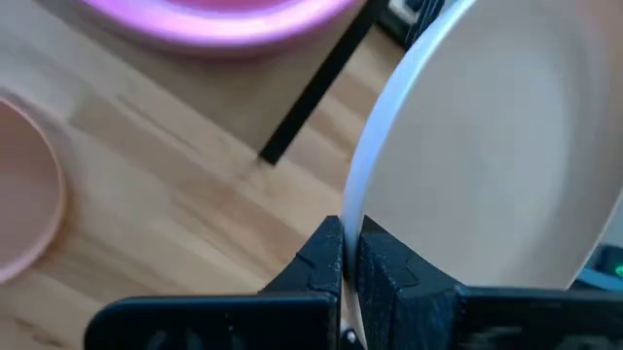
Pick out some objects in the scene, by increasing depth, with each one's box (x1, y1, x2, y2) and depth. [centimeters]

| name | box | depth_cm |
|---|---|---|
| pink plate | [0, 95, 66, 283] | 29.3 |
| black strip | [259, 0, 389, 164] | 35.8 |

